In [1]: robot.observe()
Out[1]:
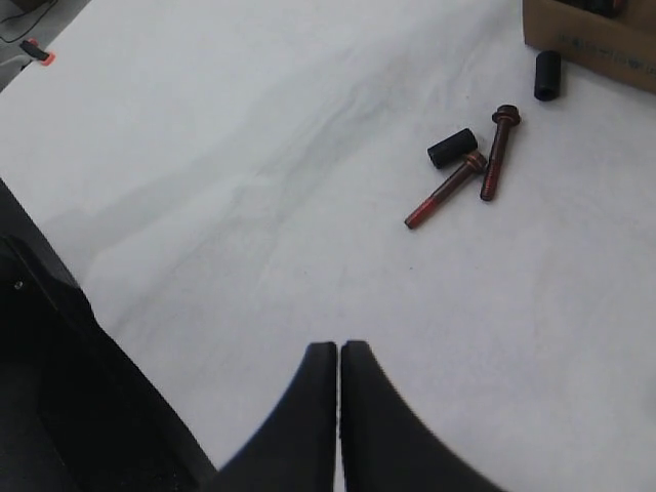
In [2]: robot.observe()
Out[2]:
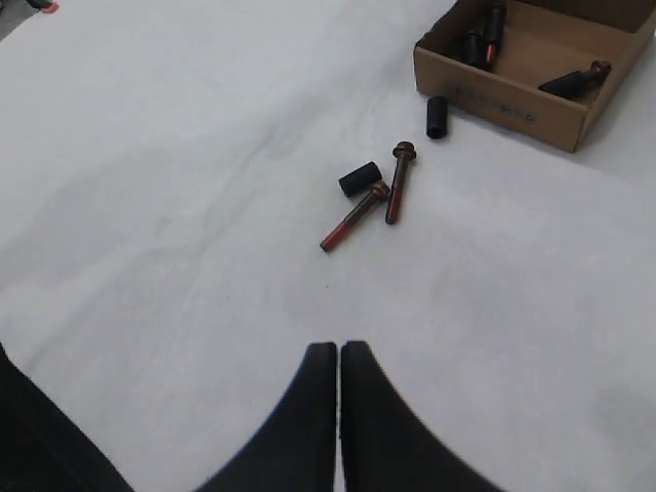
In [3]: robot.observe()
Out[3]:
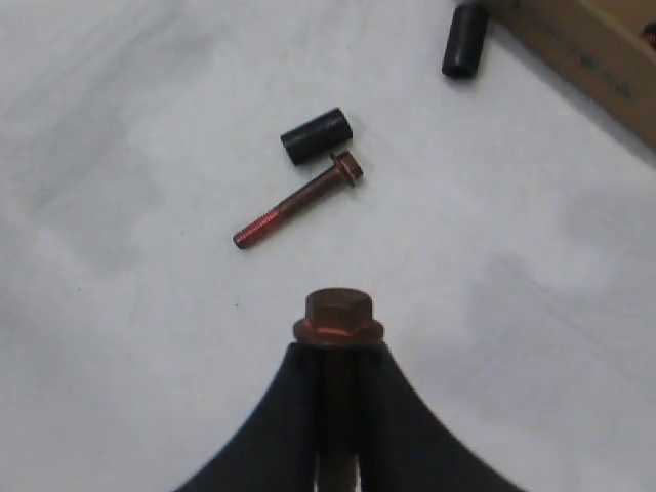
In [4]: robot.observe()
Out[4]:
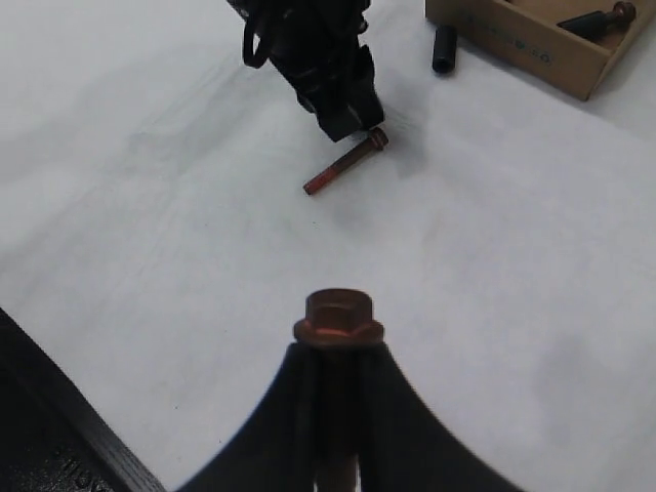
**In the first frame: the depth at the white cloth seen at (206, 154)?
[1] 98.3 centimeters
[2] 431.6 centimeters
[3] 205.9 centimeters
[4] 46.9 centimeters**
4

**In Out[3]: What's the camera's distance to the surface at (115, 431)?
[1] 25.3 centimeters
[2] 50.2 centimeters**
1

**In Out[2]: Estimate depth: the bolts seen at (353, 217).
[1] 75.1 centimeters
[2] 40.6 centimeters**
2

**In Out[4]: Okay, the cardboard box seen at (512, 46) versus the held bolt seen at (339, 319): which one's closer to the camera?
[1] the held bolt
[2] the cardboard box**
1

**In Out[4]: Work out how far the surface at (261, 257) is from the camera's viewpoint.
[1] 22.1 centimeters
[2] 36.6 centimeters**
2

